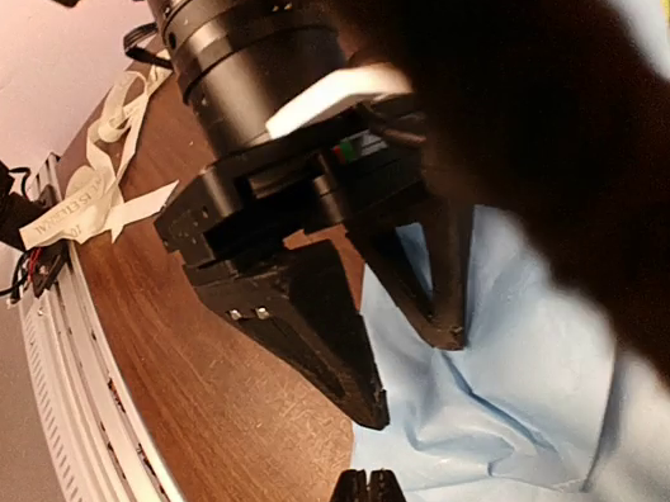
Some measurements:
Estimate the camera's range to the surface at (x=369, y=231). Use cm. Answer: Approximately 17.9 cm
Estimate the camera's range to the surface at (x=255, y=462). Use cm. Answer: Approximately 20.7 cm
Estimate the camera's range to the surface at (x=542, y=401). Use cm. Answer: Approximately 13.1 cm
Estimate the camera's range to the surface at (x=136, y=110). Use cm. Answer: Approximately 45.0 cm
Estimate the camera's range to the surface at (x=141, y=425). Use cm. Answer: Approximately 25.9 cm
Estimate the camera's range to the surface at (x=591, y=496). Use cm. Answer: Approximately 11.9 cm
